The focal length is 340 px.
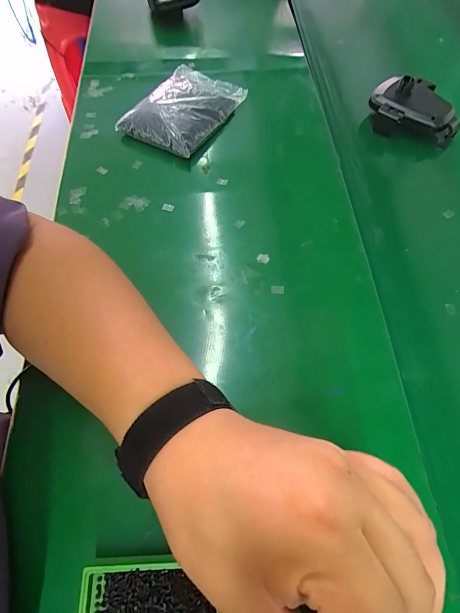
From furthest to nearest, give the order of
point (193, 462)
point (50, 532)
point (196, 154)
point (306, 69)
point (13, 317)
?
1. point (306, 69)
2. point (196, 154)
3. point (50, 532)
4. point (13, 317)
5. point (193, 462)

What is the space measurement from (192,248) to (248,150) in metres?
0.168

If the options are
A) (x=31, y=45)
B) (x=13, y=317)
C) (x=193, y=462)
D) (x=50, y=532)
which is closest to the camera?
(x=193, y=462)

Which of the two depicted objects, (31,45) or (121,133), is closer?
(121,133)

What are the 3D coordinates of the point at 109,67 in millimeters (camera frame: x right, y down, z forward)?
(-175, -345, 494)

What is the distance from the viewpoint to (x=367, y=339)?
31.5cm

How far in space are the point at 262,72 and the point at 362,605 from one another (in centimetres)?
62.0

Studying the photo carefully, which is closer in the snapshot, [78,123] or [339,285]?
[339,285]

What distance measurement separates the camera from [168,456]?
16.4 centimetres

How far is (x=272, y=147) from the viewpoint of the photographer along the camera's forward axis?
43.6 cm

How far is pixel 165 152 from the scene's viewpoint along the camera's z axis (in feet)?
1.411

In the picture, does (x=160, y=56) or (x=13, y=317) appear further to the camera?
(x=160, y=56)

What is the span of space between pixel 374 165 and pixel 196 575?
459mm

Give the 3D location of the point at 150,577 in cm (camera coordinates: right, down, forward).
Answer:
(-5.2, 17.7, 22.4)

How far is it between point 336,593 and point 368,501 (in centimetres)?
3.6

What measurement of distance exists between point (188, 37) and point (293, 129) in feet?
0.742

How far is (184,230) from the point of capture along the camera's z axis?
1.268 feet

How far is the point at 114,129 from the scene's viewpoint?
0.430 m

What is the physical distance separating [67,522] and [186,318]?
0.209 meters

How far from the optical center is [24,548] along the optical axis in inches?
11.52

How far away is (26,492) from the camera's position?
0.997 feet

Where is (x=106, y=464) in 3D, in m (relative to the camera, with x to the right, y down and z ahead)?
(-0.114, 0.147, 0.317)

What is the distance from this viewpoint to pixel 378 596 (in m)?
0.114
